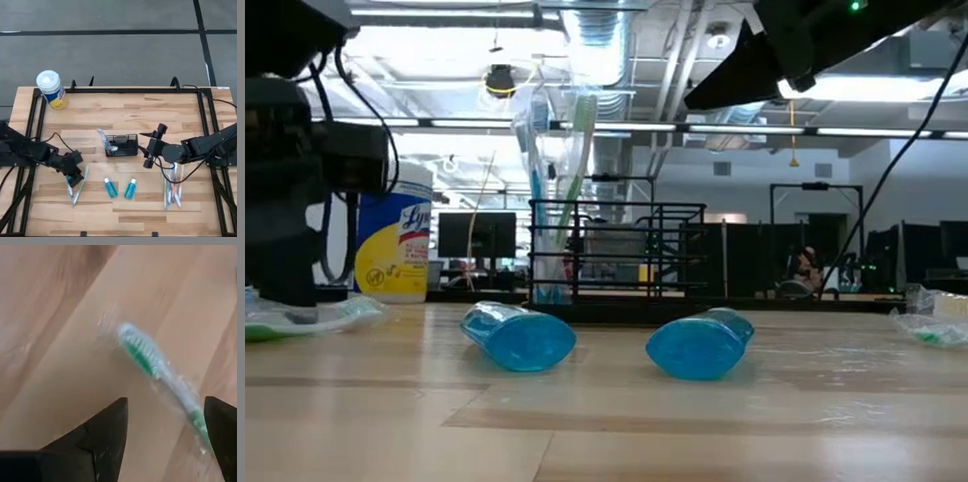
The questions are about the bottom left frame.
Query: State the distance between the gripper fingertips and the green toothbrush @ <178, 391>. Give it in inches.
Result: 0.8 inches
